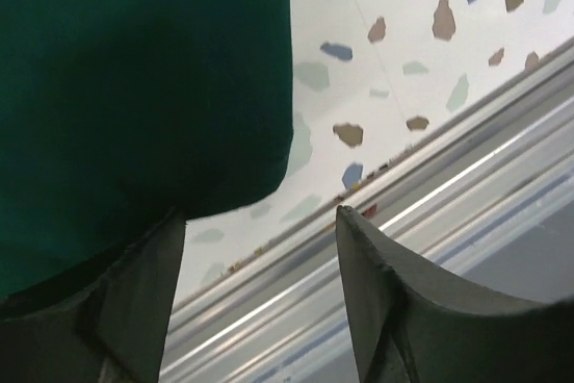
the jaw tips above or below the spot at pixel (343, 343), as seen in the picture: above
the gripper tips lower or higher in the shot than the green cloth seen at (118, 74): lower
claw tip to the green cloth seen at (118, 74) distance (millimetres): 69
